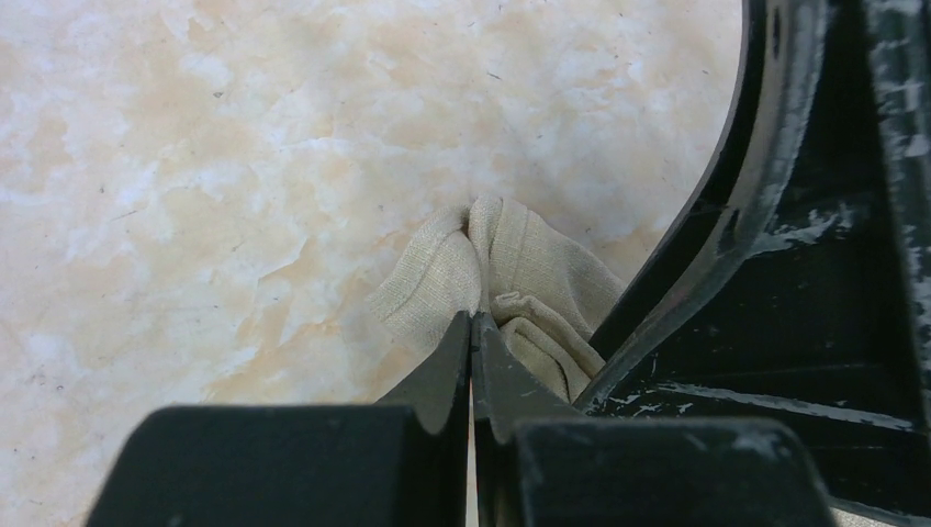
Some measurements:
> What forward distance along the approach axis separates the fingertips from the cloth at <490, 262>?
About 3.1 centimetres, forward only.
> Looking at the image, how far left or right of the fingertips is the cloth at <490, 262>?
Just about 0.6 centimetres to the right.
